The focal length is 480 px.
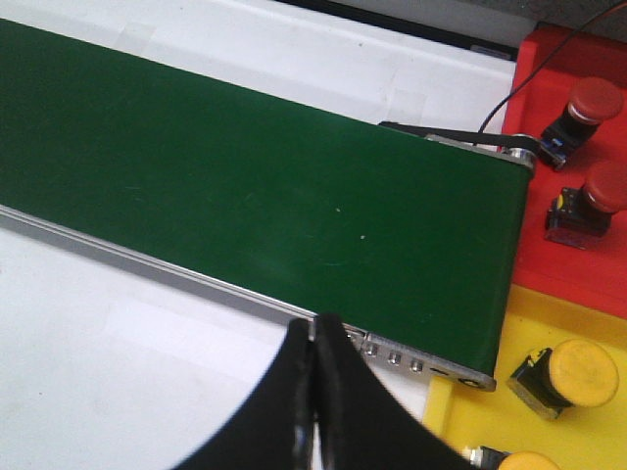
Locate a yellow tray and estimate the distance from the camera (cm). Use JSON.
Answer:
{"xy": [461, 407], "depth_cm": 33.8}

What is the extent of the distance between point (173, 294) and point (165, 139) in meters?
0.12

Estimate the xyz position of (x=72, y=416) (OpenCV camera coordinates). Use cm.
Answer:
(-16.5, 13.4, 33.9)

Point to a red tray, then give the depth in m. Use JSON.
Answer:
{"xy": [549, 265], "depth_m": 0.378}

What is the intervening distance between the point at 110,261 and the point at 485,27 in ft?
1.29

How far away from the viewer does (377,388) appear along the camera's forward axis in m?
0.08

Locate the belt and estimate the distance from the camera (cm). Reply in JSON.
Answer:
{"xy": [245, 187], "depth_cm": 33.3}

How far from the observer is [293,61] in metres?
0.47

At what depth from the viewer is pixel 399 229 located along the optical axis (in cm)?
32.0

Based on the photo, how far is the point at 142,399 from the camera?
13.53 inches

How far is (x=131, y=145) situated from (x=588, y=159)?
37.2cm

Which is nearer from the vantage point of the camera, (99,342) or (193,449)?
(193,449)

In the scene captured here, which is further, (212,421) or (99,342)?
(99,342)

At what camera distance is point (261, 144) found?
0.35m

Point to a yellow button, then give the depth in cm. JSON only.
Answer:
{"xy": [568, 377], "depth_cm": 27.8}

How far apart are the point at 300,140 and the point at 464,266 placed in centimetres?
14.3

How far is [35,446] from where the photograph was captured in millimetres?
332

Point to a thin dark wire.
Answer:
[515, 89]

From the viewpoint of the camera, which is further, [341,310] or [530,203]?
[530,203]

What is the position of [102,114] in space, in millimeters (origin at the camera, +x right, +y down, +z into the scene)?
(-154, -81, 360)

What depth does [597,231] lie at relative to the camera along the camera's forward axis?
353 mm

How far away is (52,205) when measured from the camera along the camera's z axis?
32.9cm
